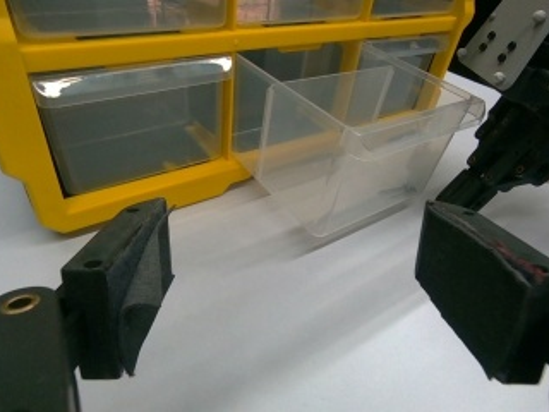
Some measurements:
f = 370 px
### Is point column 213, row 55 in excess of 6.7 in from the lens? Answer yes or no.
yes

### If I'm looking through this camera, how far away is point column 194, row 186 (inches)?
10.8 in

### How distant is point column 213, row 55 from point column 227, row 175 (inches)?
3.5 in

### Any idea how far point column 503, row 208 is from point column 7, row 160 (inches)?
14.6 in

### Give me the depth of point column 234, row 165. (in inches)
11.4 in

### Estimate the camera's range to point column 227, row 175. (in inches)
11.3 in

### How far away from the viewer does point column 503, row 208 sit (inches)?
13.1 in

